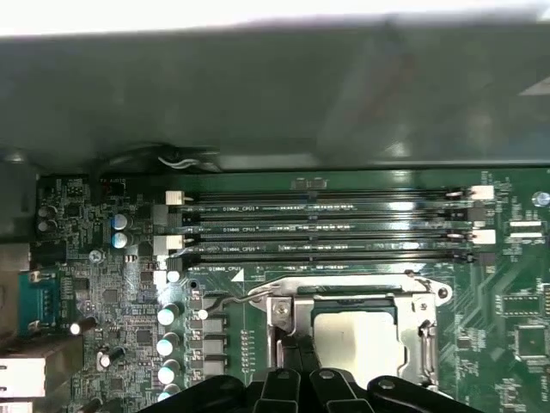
Prompt: Does the motherboard located at [516, 328] lie beyond 0.3 metres of the camera? (Y/N)
Response: N

Prompt: Does pixel [9, 171] lie beyond 0.065 metres of the camera? (Y/N)
Response: Y

Prompt: Does pixel [112, 385] lie beyond 0.24 metres of the camera? (Y/N)
Response: N

Prompt: Does pixel [64, 397] lie beyond 0.35 metres of the camera? (Y/N)
Response: N

Prompt: Does pixel [17, 212] lie beyond 0.092 metres of the camera? (Y/N)
Response: Y

Prompt: Does pixel [418, 109] lie beyond 0.051 metres of the camera? (Y/N)
Response: Y

Prompt: Tell me how far it is between pixel [112, 385] and the motherboard located at [516, 328]. Reply in plain English.
Response: Straight line: 0.208 metres.

